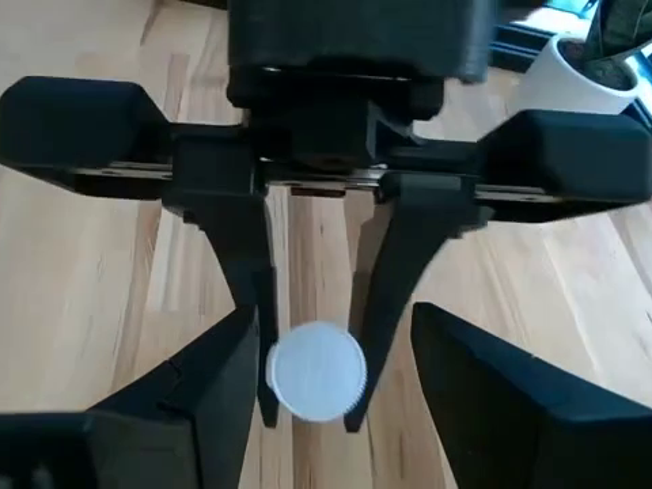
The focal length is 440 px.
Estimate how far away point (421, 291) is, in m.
0.314
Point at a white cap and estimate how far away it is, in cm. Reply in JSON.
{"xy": [317, 368], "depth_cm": 12.0}
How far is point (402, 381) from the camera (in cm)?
27.1
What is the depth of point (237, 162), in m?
0.125
